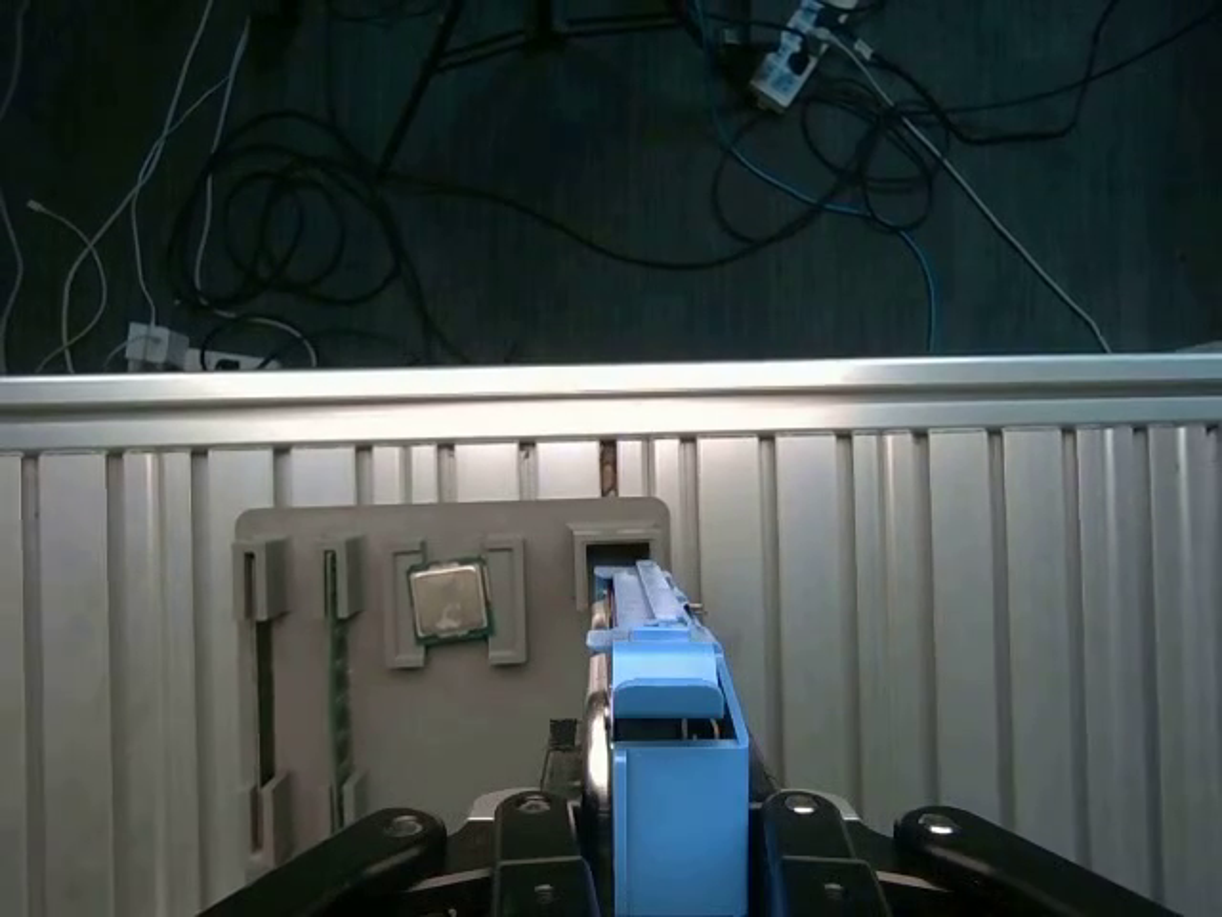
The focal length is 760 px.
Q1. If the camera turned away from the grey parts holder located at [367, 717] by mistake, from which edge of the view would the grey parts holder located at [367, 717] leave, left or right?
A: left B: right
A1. A

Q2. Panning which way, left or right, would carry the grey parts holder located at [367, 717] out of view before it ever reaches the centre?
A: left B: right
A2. B

